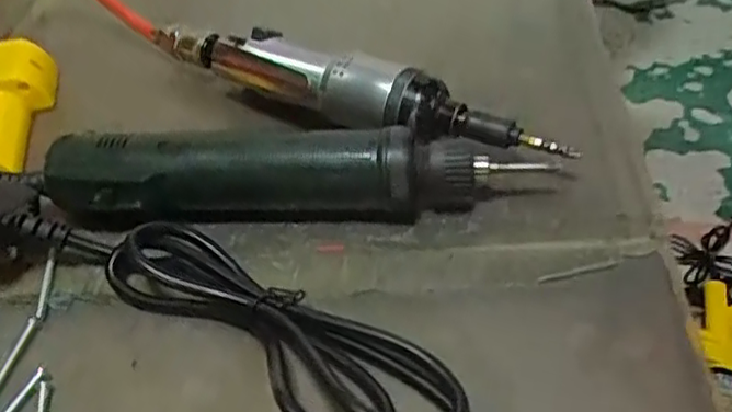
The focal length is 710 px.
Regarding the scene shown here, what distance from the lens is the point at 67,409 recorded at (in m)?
0.29

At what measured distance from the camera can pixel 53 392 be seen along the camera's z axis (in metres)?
0.30

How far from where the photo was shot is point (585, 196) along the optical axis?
14.06 inches

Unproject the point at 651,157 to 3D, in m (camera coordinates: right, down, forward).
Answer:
(0.589, -0.101, 1.470)

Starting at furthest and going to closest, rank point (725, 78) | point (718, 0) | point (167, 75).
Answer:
point (718, 0) → point (725, 78) → point (167, 75)

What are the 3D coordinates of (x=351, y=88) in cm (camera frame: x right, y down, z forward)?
(-0.8, -6.5, 39.3)

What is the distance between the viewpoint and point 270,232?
36.2 centimetres

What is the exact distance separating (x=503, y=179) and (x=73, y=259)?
0.22 metres

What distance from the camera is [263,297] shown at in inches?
12.19

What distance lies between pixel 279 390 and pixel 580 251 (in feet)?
0.51

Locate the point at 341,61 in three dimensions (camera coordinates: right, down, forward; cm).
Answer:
(-1.3, -7.9, 38.9)

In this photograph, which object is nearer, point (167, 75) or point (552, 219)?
point (552, 219)

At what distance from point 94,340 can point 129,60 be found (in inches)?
9.94

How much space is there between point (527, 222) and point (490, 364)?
0.08 meters

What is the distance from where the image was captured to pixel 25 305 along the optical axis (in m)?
0.33

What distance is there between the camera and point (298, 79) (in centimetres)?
40.3

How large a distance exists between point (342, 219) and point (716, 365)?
865 mm

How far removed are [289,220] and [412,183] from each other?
67 mm

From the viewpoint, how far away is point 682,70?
1656 mm

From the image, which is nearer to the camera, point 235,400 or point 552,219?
point 235,400

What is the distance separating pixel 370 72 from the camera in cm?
39.0

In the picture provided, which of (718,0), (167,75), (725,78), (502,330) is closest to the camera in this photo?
(502,330)
